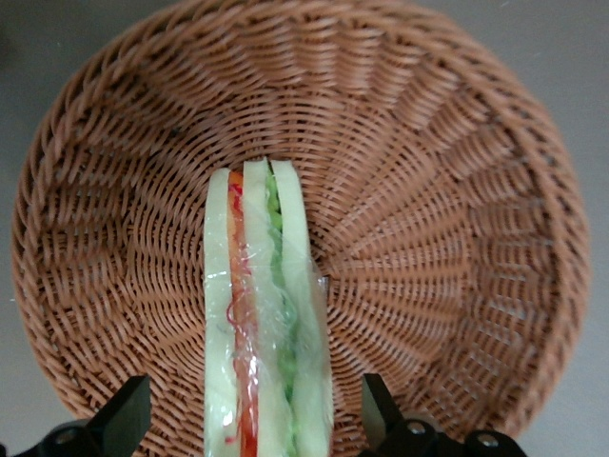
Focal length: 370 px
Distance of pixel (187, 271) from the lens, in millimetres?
231 millimetres.
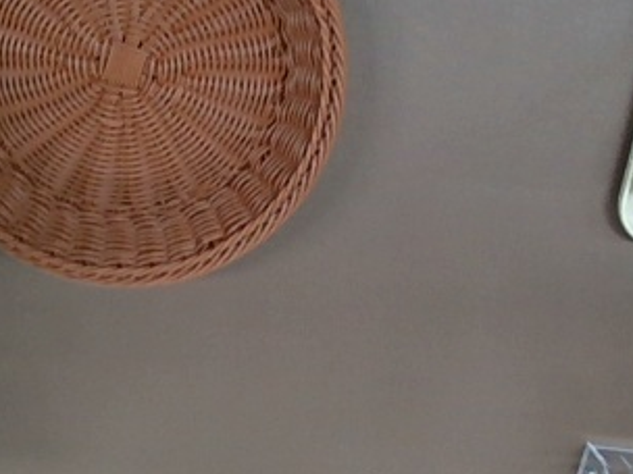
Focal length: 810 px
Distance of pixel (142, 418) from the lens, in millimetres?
647 millimetres.
